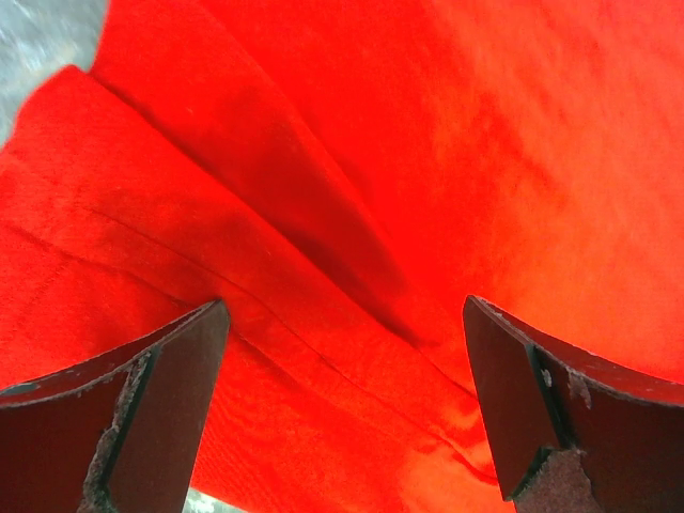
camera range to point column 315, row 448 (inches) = 7.1
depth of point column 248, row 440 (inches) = 6.6
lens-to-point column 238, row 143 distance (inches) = 5.9
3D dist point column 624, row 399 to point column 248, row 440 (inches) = 5.6
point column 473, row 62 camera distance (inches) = 6.9
